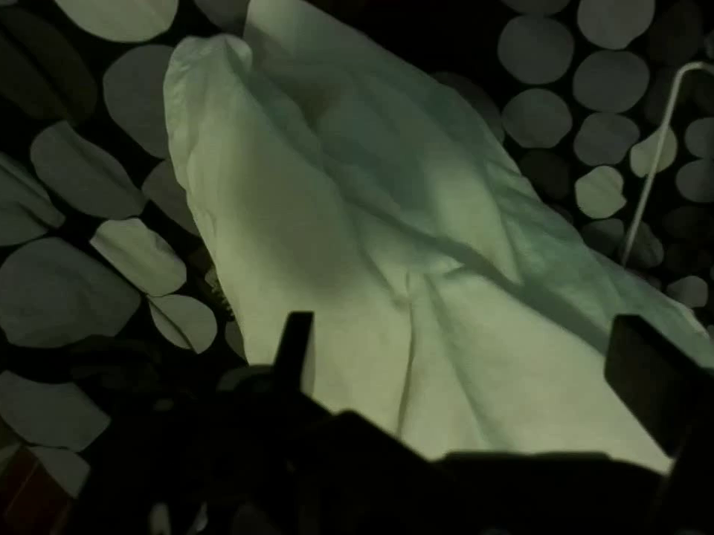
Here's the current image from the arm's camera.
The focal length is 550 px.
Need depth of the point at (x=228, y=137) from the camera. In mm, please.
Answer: Roughly 290 mm.
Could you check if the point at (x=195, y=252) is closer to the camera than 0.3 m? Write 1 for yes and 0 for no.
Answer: 0
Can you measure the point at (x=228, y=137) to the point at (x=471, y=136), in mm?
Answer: My estimate is 168 mm.
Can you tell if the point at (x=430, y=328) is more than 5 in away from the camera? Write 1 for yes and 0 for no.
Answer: 1
